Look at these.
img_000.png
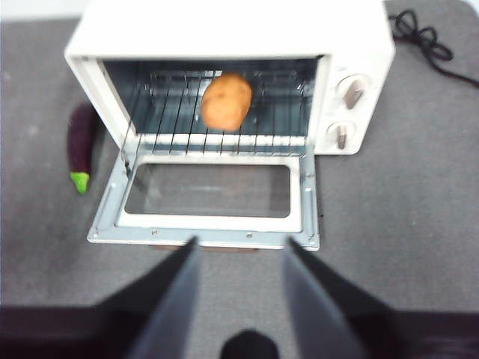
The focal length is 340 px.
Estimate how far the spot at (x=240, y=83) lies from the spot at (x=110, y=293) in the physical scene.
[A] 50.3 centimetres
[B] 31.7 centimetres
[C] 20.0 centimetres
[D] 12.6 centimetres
B

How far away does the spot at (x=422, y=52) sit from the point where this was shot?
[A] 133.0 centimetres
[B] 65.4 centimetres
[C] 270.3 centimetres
B

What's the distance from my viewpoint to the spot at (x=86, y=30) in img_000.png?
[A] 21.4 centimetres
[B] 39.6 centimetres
B

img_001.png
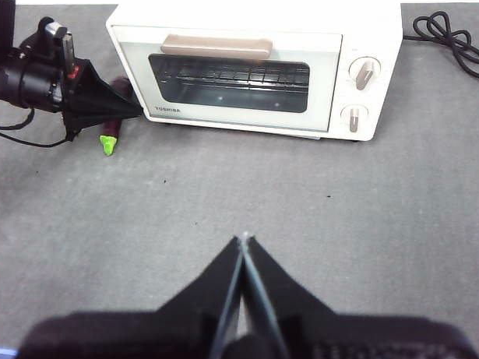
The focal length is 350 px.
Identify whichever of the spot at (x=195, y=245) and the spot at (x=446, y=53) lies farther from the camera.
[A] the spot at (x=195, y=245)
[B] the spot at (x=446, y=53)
B

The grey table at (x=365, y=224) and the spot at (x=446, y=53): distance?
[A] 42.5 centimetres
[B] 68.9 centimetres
A

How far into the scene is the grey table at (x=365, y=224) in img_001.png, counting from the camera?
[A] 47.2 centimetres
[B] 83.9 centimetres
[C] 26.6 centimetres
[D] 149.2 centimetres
A

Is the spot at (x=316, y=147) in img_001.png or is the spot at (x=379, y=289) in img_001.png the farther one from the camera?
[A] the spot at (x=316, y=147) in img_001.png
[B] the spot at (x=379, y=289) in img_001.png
A

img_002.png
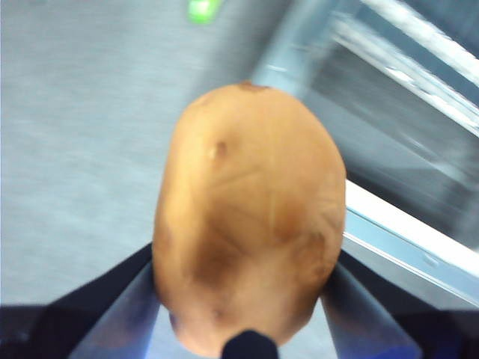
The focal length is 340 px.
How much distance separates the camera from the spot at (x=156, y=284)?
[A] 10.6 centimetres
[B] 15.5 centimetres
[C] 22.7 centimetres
A

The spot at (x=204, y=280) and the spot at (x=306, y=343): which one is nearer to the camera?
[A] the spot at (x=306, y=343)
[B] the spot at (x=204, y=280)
B

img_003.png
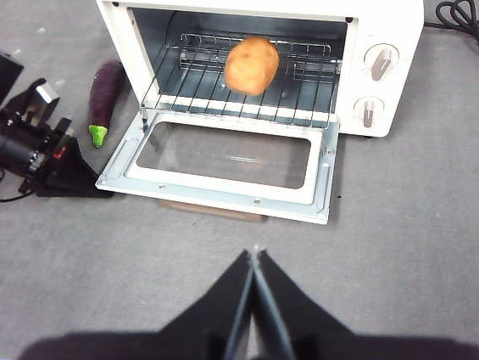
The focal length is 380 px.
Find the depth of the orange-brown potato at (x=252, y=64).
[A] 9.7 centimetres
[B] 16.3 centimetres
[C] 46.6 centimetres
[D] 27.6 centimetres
C

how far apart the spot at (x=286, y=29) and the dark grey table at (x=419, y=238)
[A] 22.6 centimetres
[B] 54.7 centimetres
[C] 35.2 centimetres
C

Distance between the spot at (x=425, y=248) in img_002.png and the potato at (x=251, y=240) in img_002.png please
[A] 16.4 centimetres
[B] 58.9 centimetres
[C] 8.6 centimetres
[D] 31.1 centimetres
D

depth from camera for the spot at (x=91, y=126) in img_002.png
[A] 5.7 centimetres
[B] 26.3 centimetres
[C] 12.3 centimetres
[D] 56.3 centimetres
B

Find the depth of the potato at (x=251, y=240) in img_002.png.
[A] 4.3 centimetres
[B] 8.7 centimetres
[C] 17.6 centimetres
B

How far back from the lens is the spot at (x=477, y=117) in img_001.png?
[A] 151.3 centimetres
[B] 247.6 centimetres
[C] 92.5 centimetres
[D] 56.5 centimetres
D

